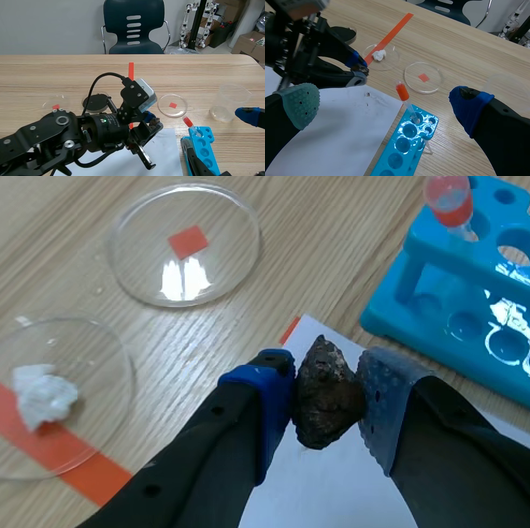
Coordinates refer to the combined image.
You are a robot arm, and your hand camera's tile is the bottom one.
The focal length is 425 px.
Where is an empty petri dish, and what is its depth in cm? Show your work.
Location: (184, 244)
Opposite edges: (117, 278), (252, 211)
Size in pixels = sqrt((252 - 117)^2 + (278 - 211)^2) = 151 px
Physical size: about 9.3 cm
Depth = focal length * physical size / size in pixels = 425 * 9.3 / 151 = 26.2 cm
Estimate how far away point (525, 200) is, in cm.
17.3
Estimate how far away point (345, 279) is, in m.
0.244
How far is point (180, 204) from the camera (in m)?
0.271
